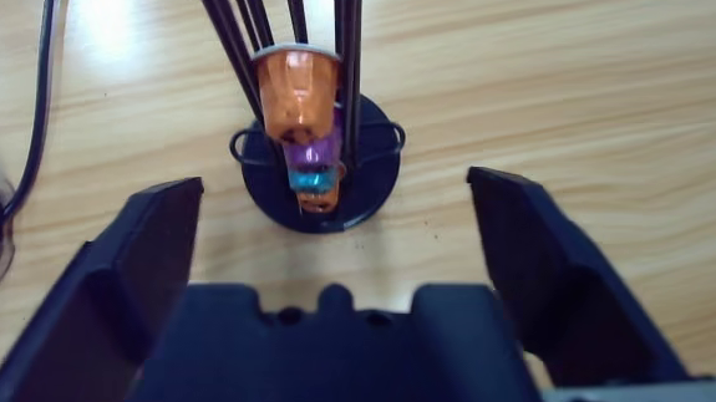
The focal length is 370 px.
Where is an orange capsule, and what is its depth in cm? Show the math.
Location: (296, 75)
Edge pixels: (296, 45), (296, 143)
Span in pixels = 143 - 45 = 98 px
Real span ≈ 3.2 cm
Depth = focal length · real span / span in pixels = 370 · 3.2 / 98 = 12.1 cm
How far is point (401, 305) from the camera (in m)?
0.233
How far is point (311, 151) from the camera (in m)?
0.154
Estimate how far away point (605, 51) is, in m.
0.283
